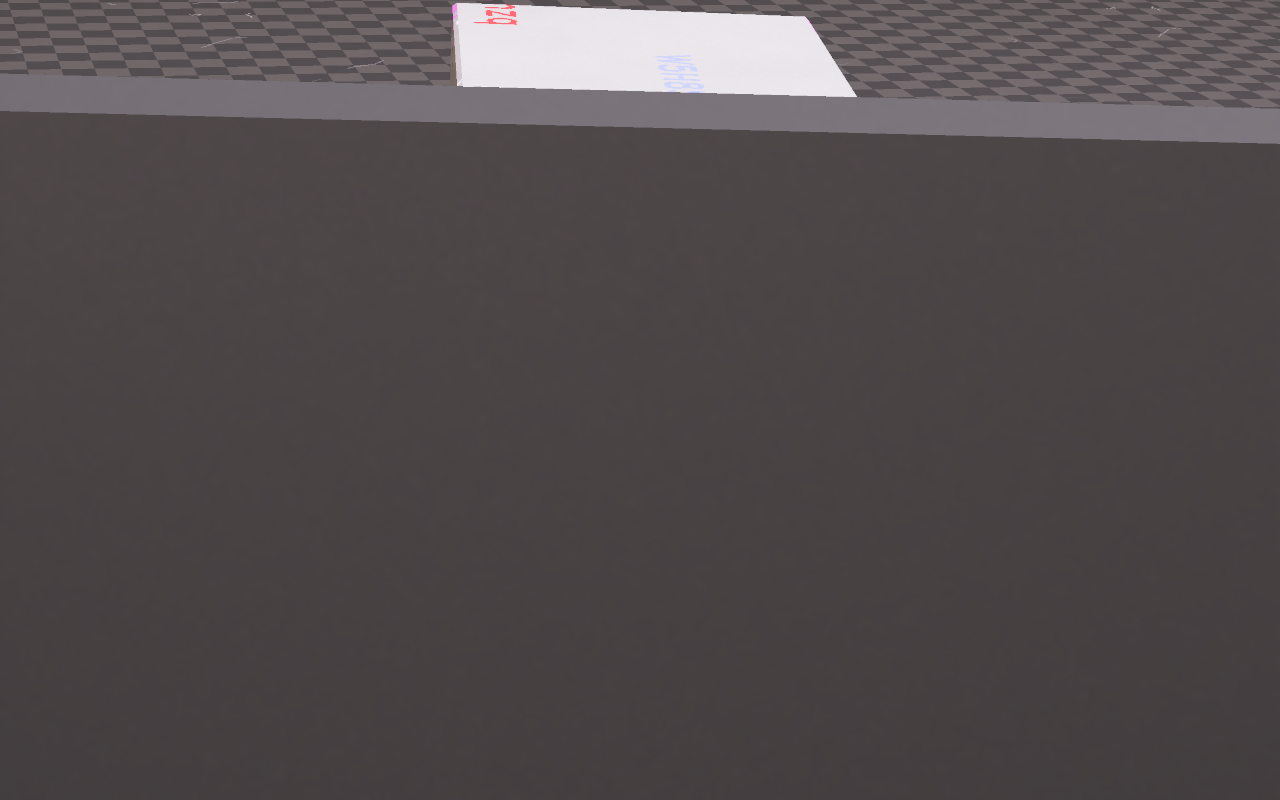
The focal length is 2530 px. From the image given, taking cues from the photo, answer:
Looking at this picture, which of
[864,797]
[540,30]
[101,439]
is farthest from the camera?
[540,30]

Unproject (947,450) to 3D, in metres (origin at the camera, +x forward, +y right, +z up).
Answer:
(0.204, 0.025, -0.004)

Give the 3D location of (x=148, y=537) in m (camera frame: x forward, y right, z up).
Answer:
(0.199, -0.039, -0.011)

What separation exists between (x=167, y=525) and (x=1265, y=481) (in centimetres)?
8.9

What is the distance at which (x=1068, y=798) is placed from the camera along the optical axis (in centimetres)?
21.8

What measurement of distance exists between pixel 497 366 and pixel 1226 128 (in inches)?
2.40

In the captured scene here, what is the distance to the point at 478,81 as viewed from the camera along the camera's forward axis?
40.6 centimetres

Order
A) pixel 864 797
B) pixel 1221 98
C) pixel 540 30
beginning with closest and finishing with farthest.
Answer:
pixel 864 797 < pixel 540 30 < pixel 1221 98

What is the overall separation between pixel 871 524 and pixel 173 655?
5.7 centimetres

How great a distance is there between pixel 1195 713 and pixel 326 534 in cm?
7.6

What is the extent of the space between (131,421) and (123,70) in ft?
1.63

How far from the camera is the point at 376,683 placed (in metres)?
0.21

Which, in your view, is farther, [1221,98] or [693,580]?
[1221,98]

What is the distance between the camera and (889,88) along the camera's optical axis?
704 millimetres

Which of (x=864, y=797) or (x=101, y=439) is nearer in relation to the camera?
(x=101, y=439)

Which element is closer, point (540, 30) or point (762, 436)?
point (762, 436)

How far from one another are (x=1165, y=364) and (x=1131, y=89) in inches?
20.95

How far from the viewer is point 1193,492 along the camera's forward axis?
0.21 m

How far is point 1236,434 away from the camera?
20.7 centimetres

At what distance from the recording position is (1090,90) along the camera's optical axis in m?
0.72

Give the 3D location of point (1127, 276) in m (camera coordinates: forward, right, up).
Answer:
(0.201, 0.039, 0.010)

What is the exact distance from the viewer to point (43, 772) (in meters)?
0.20

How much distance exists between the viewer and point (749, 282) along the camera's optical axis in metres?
0.20
